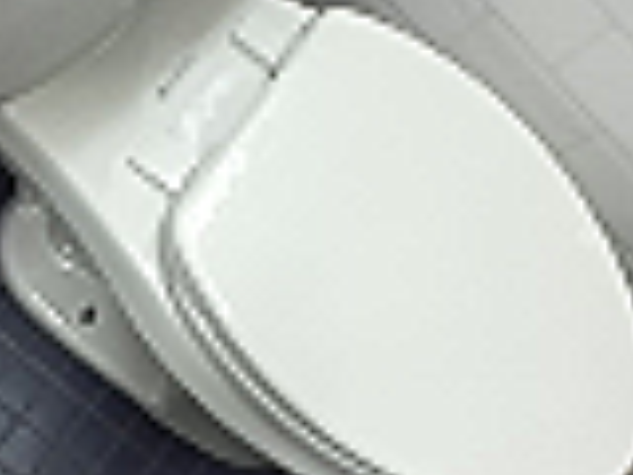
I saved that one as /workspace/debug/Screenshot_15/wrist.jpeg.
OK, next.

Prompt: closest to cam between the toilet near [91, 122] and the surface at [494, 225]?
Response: the toilet near [91, 122]

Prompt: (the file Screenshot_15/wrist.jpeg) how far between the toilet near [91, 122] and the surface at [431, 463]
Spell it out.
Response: thirty-two centimetres

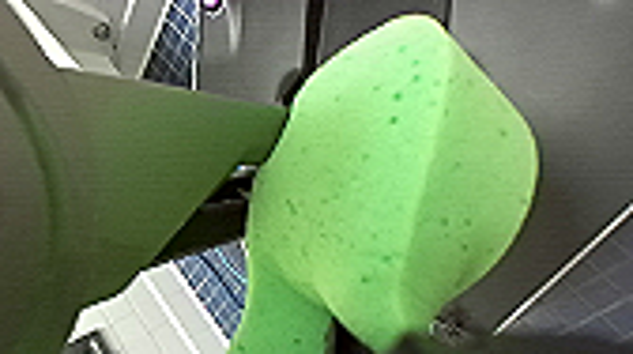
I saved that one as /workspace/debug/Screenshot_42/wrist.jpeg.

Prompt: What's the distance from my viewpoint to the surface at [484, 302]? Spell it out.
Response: thirty-eight centimetres

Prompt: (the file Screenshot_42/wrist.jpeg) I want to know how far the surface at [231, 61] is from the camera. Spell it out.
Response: fifty-four centimetres

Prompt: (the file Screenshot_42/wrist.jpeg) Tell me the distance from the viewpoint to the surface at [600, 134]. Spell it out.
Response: thirty-one centimetres

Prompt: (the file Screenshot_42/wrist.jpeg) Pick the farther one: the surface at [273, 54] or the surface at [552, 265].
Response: the surface at [273, 54]

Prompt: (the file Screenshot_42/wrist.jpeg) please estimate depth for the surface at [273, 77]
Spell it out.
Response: forty-nine centimetres

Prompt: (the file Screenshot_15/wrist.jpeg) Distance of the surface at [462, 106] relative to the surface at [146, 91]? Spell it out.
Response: twenty-seven centimetres

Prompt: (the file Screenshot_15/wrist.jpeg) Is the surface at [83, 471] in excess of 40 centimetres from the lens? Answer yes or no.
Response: yes

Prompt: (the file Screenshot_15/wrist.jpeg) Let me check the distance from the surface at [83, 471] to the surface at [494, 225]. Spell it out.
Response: fifty-seven centimetres

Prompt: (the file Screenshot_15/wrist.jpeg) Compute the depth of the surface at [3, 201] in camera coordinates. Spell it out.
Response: ninety-one centimetres

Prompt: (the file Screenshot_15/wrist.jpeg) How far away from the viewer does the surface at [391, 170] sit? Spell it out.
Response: fifty-five centimetres

